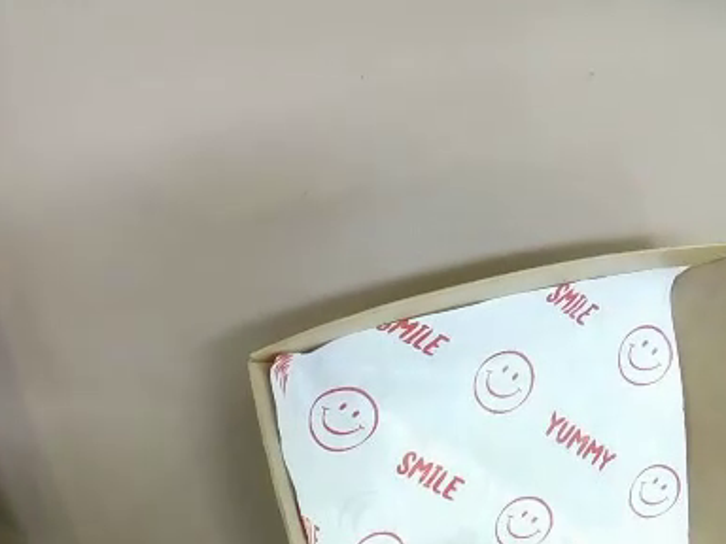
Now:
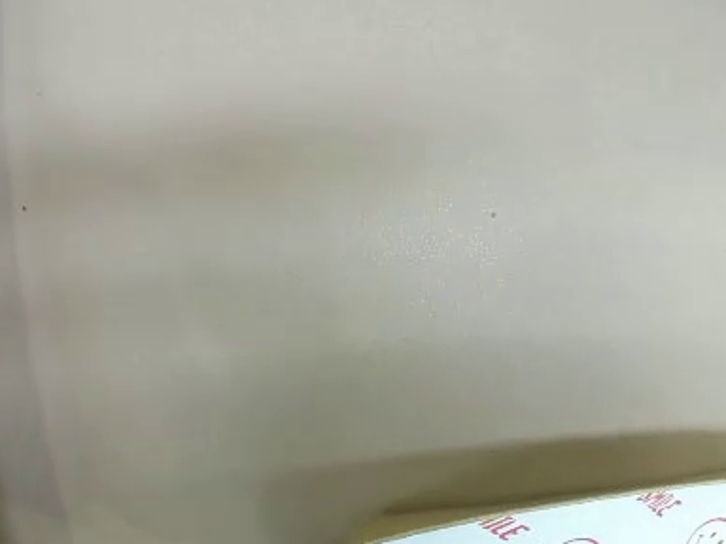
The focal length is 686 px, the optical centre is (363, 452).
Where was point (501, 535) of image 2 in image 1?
[424, 349]
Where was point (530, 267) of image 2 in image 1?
[399, 114]
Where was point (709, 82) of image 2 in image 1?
out of view
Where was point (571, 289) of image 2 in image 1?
[441, 127]
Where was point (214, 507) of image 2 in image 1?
[158, 376]
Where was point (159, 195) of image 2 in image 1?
[71, 114]
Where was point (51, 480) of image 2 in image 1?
[10, 382]
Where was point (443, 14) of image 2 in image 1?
out of view
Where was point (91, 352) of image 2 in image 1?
[31, 257]
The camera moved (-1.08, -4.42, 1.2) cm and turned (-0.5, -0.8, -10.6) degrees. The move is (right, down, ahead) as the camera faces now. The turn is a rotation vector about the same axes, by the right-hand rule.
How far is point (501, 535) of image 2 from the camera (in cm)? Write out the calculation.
In image 1: (424, 349)
Lens distortion: small
With the camera's turn undone = (424, 349) rotated by (0.5, 0.8, 10.6) degrees = (452, 357)
Parallax in y = 357 - 535 = -178 px
Pixels from centre = 357 - 452 = -95 px
Depth = (focal length * move down - pixels from centre * move ahead) / parallax = (686 * (-4.42) - (-95) * 1.2) / (-178) = (-3032.12 - (-114)) / (-178) = -2918.12 / (-178) = 16.4 cm
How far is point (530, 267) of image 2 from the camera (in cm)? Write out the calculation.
In image 1: (399, 114)
Lens distortion: too large to triangulate
Estimated depth: about 15.4 cm
